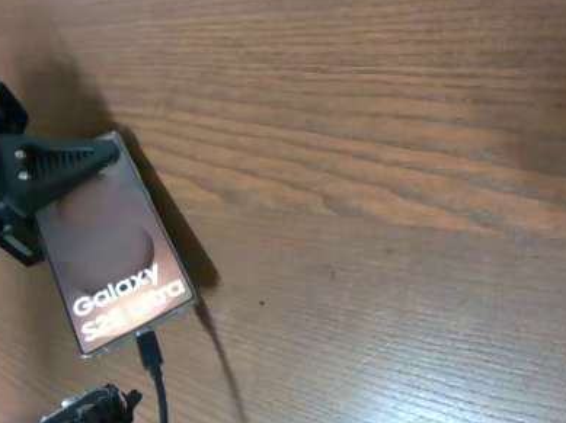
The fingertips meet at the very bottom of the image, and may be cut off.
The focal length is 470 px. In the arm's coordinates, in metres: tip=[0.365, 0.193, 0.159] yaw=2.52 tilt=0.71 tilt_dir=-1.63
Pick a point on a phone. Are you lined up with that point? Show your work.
Phone: pixel (121, 275)
Where the gripper would land if lowered vertically: (482, 357)
Gap right in the picture: about -0.225 m
Gap up in the picture: about 0.045 m
Picture right, in the arm's axes = (cos(yaw), sin(yaw)) = (cos(2.52), sin(2.52)) = (-0.813, 0.582)
Picture up, in the arm's axes = (-sin(yaw), cos(yaw)) = (-0.582, -0.813)
Move = gap right * picture right + gap up * picture up = -0.225 * (-0.813, 0.582) + 0.045 * (-0.582, -0.813) = (0.157, -0.168) m
Target = tip + move = (0.365, 0.193) + (0.157, -0.168) = (0.522, 0.025) m
Length of the move = sqrt(0.157^2 + (-0.168)^2) = 0.230 m
Lined up (within 0.02 m)? 0.230 >= 0.02, so no
